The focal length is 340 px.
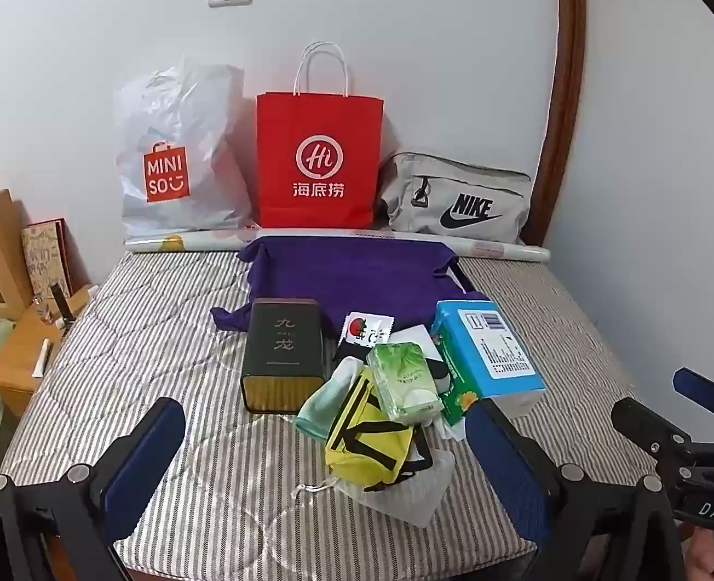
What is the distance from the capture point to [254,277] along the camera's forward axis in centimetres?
47.0

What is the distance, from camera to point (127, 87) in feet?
1.395

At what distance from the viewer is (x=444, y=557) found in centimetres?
21.9

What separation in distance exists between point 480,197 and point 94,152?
86.9cm

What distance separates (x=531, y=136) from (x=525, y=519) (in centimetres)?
91.9

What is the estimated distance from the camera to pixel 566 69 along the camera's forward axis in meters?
0.592

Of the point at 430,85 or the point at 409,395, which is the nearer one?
the point at 409,395

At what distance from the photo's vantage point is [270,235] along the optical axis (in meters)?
0.566

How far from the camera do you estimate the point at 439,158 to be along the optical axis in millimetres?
632

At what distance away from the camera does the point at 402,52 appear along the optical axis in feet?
1.911

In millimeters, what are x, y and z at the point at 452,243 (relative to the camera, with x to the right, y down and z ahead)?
(189, -94, 641)

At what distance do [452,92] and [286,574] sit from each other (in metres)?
0.862

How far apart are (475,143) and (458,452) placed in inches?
27.40

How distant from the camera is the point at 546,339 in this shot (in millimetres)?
484

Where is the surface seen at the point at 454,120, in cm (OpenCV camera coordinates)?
(23.4, -39.5, 69.0)

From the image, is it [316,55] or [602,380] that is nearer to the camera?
[602,380]

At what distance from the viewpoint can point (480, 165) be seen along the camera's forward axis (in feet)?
2.125

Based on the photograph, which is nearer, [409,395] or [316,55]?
[409,395]

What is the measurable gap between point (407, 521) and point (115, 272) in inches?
23.21

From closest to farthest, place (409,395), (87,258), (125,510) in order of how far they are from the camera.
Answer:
(125,510), (409,395), (87,258)

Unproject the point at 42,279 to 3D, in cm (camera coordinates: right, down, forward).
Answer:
(-84.7, -4.3, 61.2)

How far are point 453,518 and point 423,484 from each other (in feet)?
0.153

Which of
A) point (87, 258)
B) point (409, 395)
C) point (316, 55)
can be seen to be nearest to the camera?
point (409, 395)
